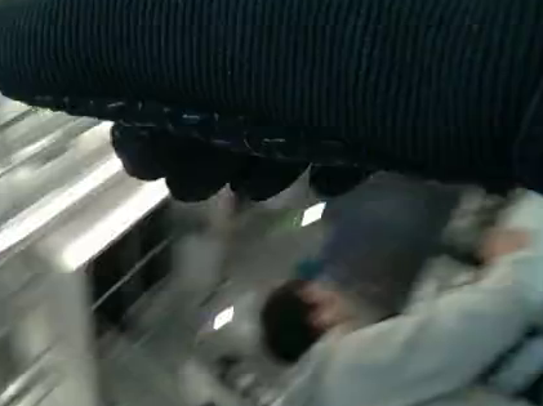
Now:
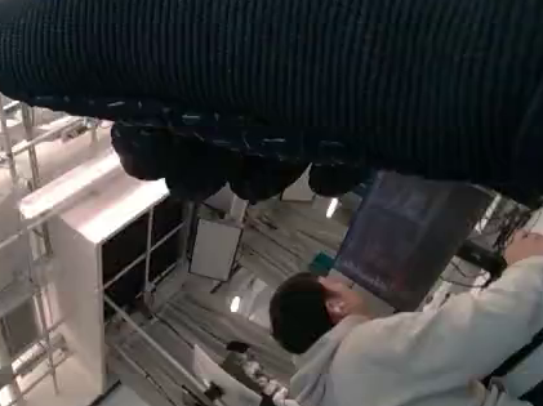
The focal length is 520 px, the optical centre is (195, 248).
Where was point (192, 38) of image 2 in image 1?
on the gripper
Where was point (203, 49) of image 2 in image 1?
on the gripper
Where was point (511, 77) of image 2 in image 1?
on the gripper
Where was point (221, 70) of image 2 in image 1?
on the gripper
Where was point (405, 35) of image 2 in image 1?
on the gripper
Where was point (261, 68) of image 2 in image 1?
on the gripper
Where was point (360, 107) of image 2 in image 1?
on the gripper
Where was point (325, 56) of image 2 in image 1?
on the gripper
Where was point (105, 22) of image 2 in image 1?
on the gripper
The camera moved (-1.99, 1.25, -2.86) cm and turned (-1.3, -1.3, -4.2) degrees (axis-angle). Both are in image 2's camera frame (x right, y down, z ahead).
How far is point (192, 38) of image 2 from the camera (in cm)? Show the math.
Same point in image 1: it moves with the camera, so can't triangulate
Estimated depth ≈ 6.7 cm
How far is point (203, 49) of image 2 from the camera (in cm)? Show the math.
Same point in image 1: it moves with the camera, so can't triangulate
Estimated depth ≈ 6.7 cm
